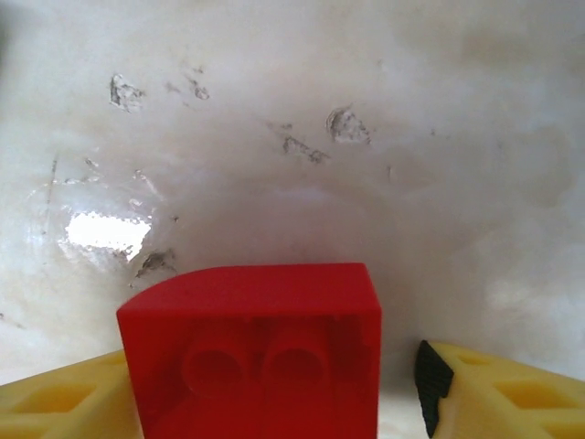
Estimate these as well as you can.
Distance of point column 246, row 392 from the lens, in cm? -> Roughly 7 centimetres.
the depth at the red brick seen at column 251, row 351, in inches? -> Roughly 3 inches.
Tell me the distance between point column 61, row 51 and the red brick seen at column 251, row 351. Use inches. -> Roughly 3 inches.
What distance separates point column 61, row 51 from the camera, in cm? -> Roughly 7 centimetres.
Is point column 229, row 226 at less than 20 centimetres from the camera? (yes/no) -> Yes.
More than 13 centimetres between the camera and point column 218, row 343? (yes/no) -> No.
